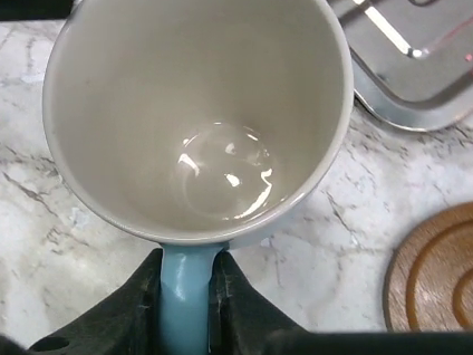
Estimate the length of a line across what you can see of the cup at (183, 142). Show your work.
Physical size ≈ 7.4 cm
Opposite edges: (48, 62), (294, 208)
Size in the image = √((294 − 48)² + (208 − 62)²) = 286 px
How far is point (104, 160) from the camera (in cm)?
13.2
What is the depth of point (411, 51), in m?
0.259
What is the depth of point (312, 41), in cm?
12.2
